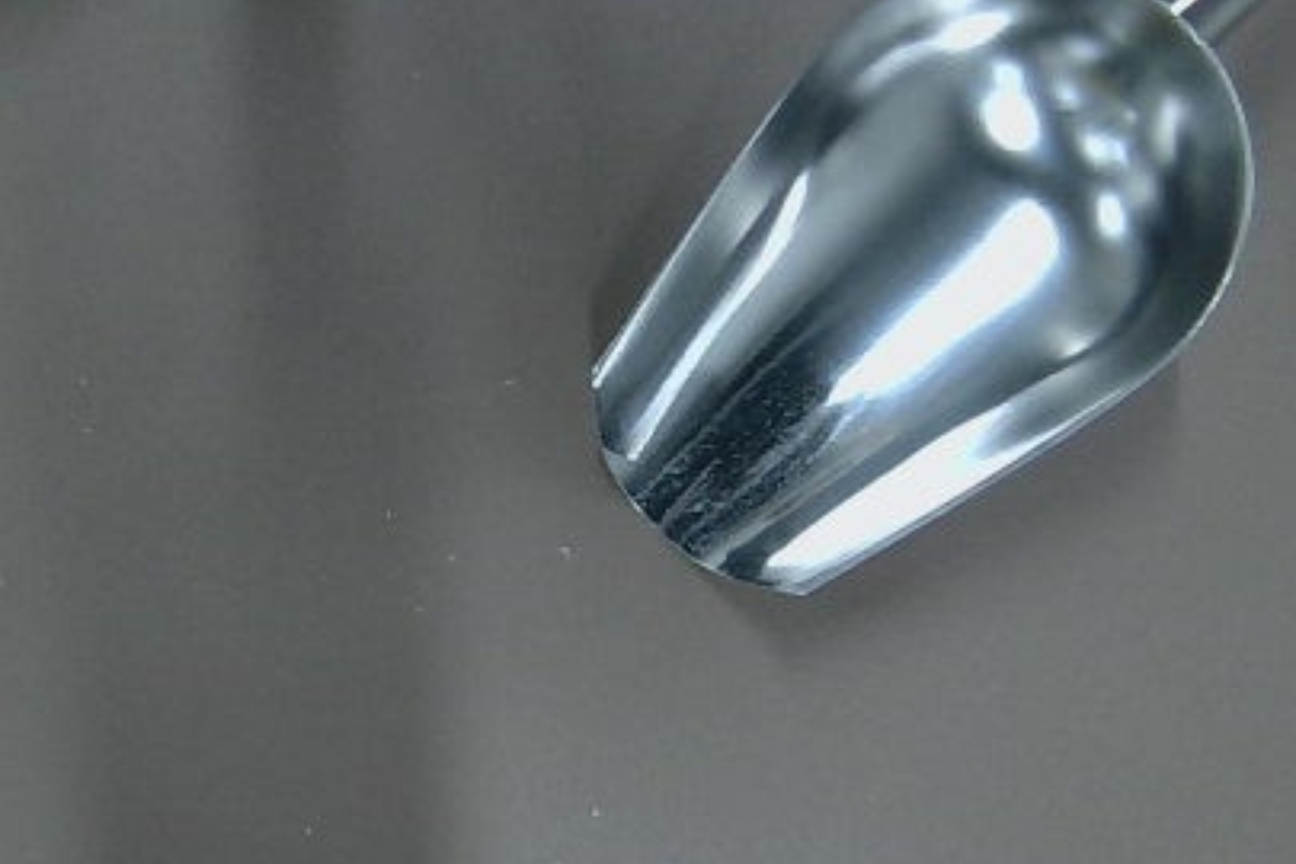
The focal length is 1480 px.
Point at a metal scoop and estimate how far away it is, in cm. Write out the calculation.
Pixel: (984, 216)
Edge pixels: (881, 1), (1218, 290)
Size in the image = √((1218 − 881)² + (290 − 1)²) = 444 px
Real size ≈ 9.1 cm
Distance = focal length × real size / size in the image = 1480 × 9.1 / 444 = 30.3 cm
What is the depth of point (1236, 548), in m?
0.342
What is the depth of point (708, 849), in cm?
35.4
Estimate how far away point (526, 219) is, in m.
0.356
